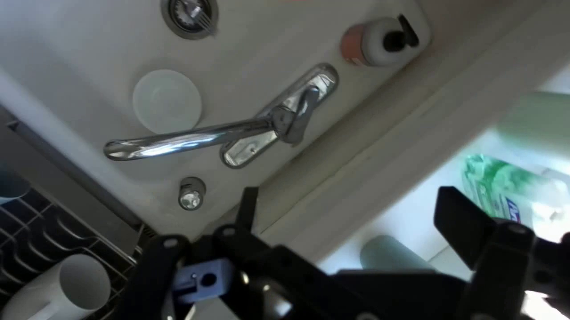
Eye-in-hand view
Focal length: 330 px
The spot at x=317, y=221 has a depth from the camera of 18.9 in.
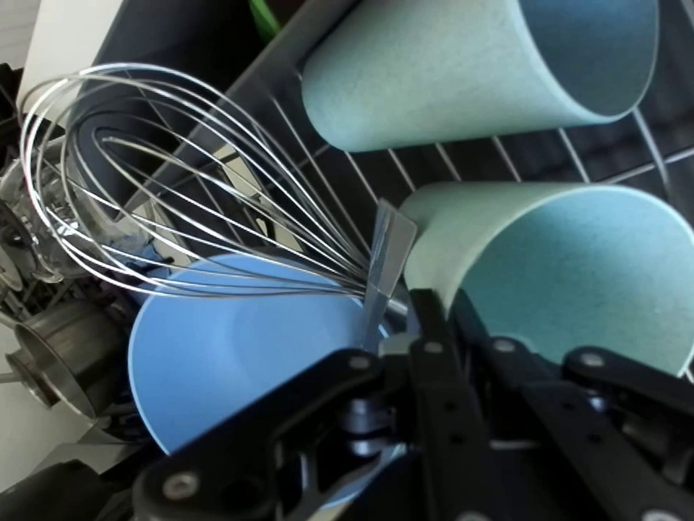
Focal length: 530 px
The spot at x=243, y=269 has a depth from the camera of 11.4 in.
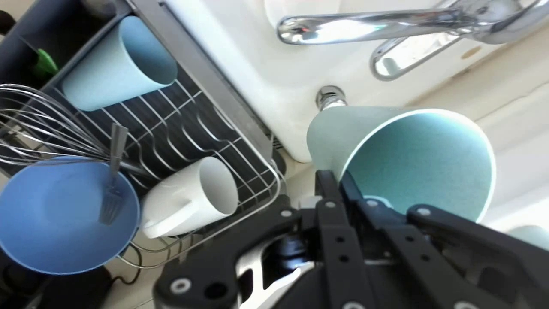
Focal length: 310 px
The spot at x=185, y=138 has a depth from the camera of 19.0 in.
